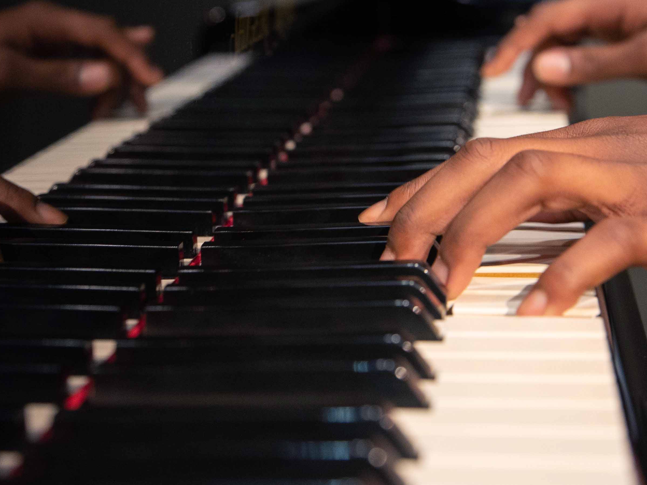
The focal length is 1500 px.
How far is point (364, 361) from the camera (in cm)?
41.6
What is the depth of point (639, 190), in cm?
50.7
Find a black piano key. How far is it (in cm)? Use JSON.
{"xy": [232, 422], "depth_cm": 38.7}
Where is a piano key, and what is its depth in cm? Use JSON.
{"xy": [268, 351], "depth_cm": 42.5}
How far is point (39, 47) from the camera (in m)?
0.592
